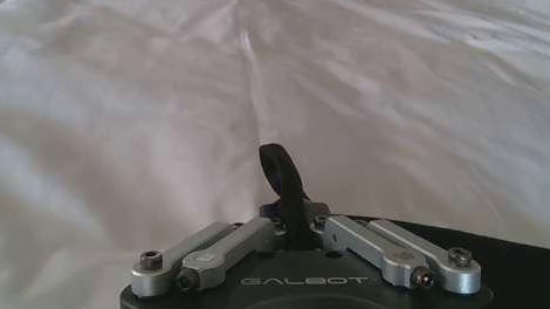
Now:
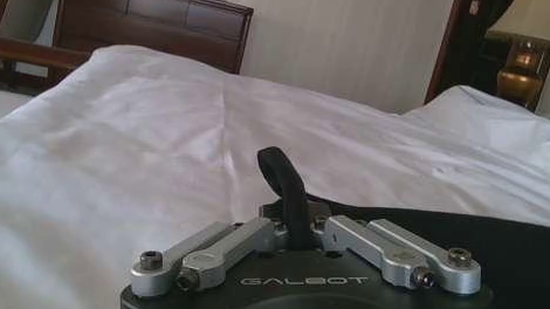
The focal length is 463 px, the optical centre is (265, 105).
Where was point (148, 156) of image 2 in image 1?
[156, 42]
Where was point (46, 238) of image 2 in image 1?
[50, 145]
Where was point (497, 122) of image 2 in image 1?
out of view
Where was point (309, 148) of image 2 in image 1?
[332, 20]
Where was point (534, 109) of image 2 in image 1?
out of view
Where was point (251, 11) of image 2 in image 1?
out of view
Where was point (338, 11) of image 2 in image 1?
out of view
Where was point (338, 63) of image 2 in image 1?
out of view
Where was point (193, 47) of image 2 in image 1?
out of view
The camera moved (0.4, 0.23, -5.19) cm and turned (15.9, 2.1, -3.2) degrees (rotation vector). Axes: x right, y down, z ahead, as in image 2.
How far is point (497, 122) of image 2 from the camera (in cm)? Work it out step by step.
In image 1: out of view, so can't triangulate
Estimated depth ≈ 121.7 cm
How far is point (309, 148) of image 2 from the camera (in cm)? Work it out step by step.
In image 1: (332, 20)
Lens distortion: small
With the camera's turn undone = (332, 20) rotated by (-15.9, -2.1, 3.2) degrees = (315, 153)
Shift in x = 315 - 309 = 6 px, too small to triangulate
Estimated depth ≈ 74.7 cm
